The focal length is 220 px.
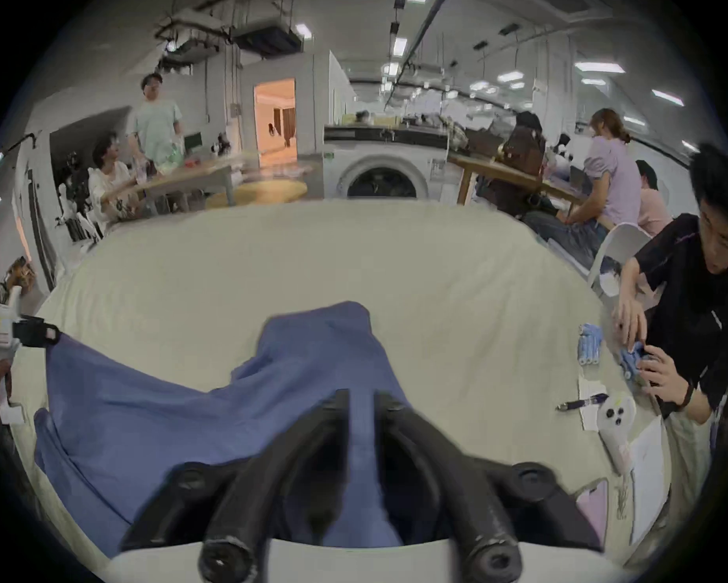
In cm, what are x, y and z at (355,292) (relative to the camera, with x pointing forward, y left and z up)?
(35.3, 1.4, -0.2)

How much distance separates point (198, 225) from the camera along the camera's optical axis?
0.60m

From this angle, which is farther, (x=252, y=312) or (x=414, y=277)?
(x=414, y=277)

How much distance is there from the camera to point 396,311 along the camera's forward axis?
1.061 ft

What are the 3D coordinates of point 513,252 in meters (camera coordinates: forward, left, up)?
(0.504, -0.397, 0.105)

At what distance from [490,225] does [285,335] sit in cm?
69.8

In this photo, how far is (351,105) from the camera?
5246 millimetres

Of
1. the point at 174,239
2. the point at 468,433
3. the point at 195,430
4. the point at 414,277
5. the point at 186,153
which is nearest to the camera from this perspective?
the point at 195,430

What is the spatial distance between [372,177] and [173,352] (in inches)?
41.05

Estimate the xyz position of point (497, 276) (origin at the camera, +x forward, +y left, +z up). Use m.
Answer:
(0.407, -0.274, 0.031)

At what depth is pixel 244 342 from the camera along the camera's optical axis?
0.27m

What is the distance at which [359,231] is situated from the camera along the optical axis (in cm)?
53.3

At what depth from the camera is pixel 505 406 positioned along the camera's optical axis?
207 mm

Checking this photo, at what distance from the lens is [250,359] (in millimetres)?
224

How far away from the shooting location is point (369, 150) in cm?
88.6

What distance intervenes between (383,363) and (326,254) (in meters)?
0.28

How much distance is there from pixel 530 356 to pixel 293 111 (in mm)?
6588

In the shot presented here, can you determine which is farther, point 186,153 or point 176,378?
point 186,153

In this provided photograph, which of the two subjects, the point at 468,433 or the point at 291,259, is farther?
the point at 291,259

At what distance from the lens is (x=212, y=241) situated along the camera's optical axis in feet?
1.65

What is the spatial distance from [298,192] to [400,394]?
1.50 meters

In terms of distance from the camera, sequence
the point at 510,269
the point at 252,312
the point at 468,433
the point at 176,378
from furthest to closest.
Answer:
the point at 510,269 > the point at 252,312 > the point at 176,378 > the point at 468,433

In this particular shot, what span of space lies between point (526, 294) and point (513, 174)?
0.86 metres
